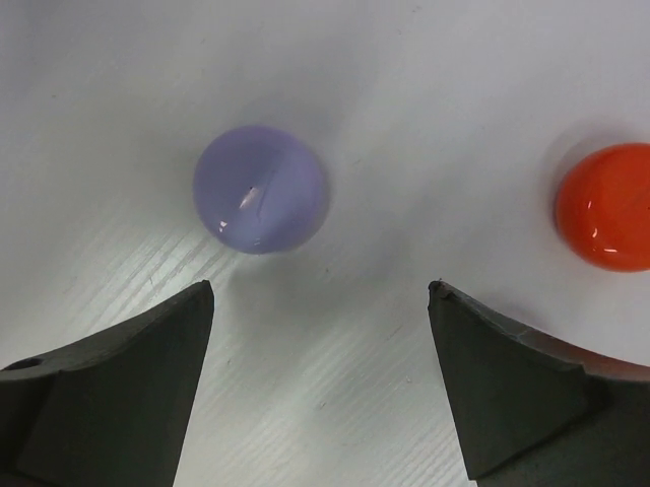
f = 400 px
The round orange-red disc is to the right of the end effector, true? Yep.
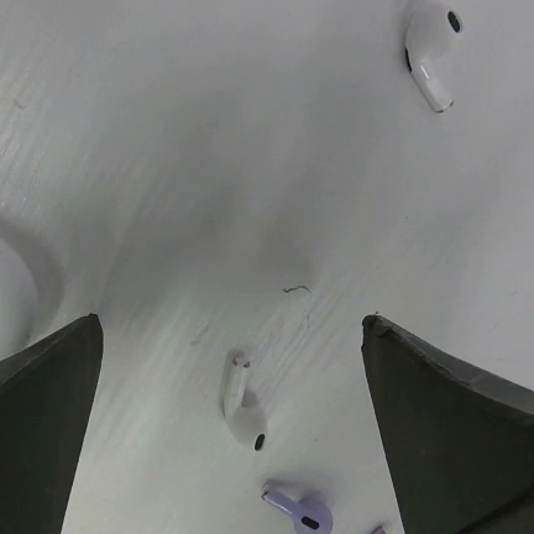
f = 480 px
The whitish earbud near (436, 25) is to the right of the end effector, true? Yep.
